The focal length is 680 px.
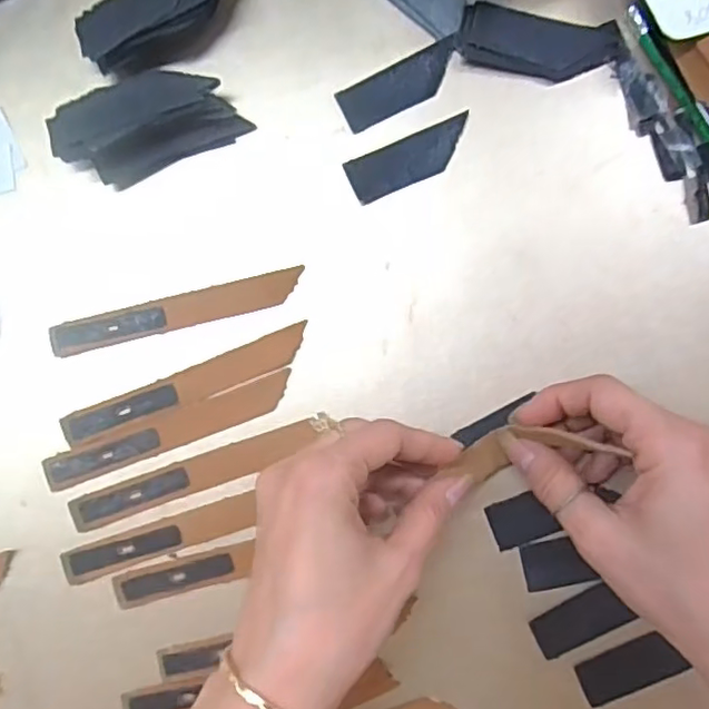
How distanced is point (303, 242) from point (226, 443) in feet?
0.34

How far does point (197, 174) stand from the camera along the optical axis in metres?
0.34

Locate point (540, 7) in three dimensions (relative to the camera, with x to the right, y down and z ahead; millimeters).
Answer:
(91, -171, 335)

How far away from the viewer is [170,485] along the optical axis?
32.8 cm

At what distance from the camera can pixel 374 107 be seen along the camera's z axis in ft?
1.10

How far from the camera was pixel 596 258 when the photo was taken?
334mm

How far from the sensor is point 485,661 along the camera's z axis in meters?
0.32

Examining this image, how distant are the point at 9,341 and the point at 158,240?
0.09m

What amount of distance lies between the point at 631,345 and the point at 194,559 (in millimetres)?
237

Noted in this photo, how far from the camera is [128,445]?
32.9 centimetres

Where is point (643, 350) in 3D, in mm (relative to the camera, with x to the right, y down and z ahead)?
(142, -2, 331)

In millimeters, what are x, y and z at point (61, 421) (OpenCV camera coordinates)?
(-141, 32, 330)

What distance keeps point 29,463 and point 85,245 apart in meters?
0.11

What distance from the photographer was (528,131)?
335 millimetres

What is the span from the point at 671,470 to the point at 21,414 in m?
0.29

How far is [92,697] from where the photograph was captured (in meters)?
0.32

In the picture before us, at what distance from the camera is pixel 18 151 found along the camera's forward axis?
0.34 metres

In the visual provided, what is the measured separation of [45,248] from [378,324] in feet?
0.55
